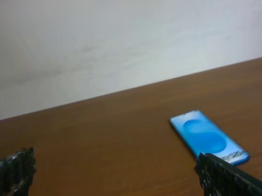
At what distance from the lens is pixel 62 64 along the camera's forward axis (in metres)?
0.569

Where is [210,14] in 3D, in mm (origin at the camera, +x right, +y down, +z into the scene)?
(245, -259, 558)

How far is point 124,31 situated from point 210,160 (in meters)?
0.518

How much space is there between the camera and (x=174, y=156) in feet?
1.125

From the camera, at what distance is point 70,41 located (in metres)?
0.539

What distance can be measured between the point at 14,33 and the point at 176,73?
53.8cm

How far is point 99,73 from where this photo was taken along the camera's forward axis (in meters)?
0.599

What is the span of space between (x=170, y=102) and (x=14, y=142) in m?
0.460

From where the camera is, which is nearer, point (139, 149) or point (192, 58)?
point (139, 149)

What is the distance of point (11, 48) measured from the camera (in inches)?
20.71

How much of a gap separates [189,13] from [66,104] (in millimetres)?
509

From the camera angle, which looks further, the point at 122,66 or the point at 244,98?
the point at 122,66

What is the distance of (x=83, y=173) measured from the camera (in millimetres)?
345

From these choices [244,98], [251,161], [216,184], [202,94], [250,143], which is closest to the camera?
[216,184]

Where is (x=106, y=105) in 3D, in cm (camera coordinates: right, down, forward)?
(-8.1, 2.4, 57.2)

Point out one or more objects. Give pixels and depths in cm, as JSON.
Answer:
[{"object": "pale wall", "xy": [108, 43], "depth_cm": 55.9}]

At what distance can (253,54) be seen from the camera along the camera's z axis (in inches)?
25.20

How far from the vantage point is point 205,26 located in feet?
1.884
